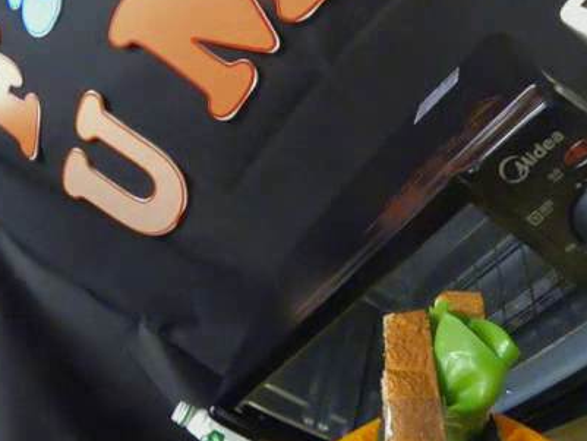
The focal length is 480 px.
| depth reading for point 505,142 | 5.7 inches |
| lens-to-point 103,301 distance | 41.9 inches |
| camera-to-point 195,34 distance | 25.6 inches |
